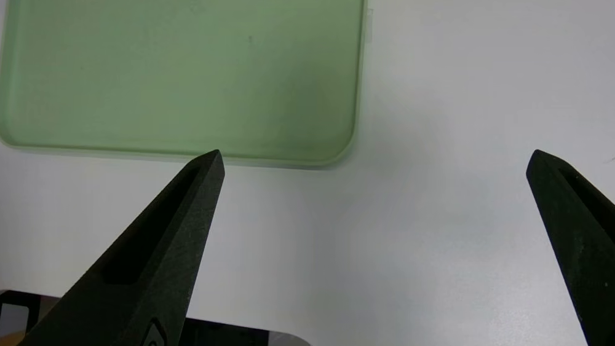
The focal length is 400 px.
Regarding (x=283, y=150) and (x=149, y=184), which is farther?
(x=149, y=184)

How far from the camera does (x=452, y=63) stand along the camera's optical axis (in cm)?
32.2

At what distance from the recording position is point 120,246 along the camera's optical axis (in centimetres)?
8.8

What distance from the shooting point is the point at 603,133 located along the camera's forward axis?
28.5 cm

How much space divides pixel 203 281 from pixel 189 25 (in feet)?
0.794

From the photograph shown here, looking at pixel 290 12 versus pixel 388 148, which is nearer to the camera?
pixel 388 148

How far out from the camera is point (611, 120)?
0.284 meters

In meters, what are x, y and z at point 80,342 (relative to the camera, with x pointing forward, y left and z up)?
(0.065, 0.036, -0.027)

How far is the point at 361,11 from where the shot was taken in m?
0.347

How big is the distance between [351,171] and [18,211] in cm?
34.8

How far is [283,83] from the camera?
14.22 inches

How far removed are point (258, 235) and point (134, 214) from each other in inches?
5.04

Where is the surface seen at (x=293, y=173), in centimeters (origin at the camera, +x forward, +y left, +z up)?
(35.1, 1.1, -0.1)

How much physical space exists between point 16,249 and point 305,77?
1.128 ft

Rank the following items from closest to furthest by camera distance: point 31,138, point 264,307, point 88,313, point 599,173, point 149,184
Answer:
point 88,313, point 599,173, point 264,307, point 149,184, point 31,138

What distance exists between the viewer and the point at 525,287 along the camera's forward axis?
290 millimetres

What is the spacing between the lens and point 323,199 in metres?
0.341

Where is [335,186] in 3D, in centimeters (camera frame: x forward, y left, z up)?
(34.0, -2.5, -1.2)

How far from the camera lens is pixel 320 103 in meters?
0.349

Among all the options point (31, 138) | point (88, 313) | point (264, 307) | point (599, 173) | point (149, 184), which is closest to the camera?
point (88, 313)

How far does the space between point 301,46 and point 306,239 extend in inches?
6.75

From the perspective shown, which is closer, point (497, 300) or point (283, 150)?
point (497, 300)

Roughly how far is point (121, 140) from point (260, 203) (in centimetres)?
15.8
